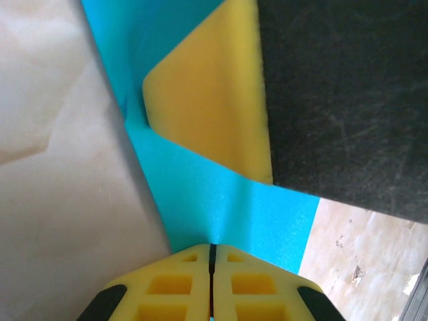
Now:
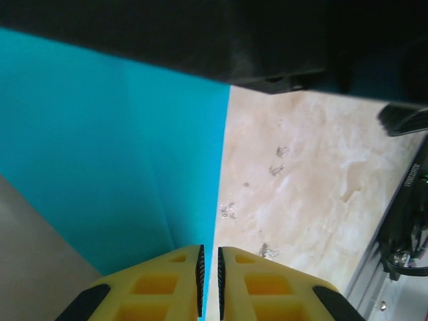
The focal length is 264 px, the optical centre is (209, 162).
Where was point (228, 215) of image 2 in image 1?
[339, 245]
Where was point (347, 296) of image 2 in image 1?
[406, 311]
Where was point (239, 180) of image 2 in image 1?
[346, 219]
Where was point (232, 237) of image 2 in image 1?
[340, 262]
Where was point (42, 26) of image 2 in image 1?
moved
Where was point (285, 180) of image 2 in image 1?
[373, 214]
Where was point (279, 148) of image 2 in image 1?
hidden
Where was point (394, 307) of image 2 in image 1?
out of view
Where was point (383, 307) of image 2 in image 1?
out of view
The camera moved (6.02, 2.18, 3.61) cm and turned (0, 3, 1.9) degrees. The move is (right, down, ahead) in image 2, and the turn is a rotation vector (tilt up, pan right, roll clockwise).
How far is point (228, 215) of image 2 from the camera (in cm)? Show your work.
Match in image 1: (339, 245)
Lens distortion: small
Without the rotation = (339, 245) rotated by (0, -3, -1.9) degrees = (325, 239)
Parallax in x = 325 - 228 = 97 px
Pixels from centre = 325 - 209 = 116 px
Depth = (focal length * move right - pixels from centre * move ahead) / parallax = (264 * 6.02 - 116 * 3.61) / 97 = (1589.28 - 418.76) / 97 = 1170.52 / 97 = 12.1 cm
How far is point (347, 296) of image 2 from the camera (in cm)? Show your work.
Match in image 1: (406, 311)
Lens distortion: small
Without the rotation = (406, 311) rotated by (0, -3, -1.9) degrees = (390, 299)
Parallax in x = 390 - 347 = 43 px
Pixels from centre = 390 - 209 = 181 px
Depth = (focal length * move right - pixels from centre * move ahead) / parallax = (264 * 6.02 - 181 * 3.61) / 43 = (1589.28 - 653.41) / 43 = 935.87 / 43 = 21.8 cm
